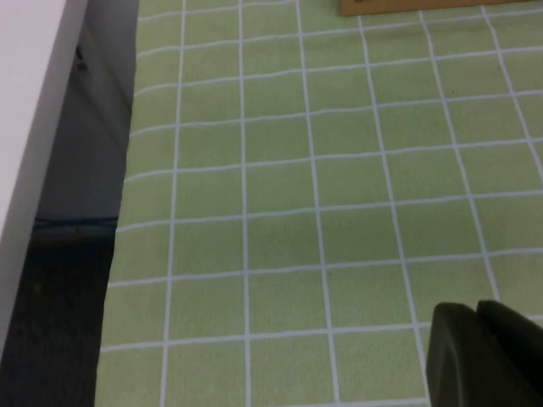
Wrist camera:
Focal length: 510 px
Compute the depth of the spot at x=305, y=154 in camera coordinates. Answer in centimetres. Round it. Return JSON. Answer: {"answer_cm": 39}
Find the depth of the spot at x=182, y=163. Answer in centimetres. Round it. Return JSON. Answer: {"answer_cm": 39}
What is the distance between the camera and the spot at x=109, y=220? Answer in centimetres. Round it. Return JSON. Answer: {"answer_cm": 122}
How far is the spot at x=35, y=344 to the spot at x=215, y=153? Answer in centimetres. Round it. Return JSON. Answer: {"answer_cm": 105}
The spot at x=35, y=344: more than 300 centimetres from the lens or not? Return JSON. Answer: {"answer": false}
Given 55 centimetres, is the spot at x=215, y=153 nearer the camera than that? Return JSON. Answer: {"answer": true}
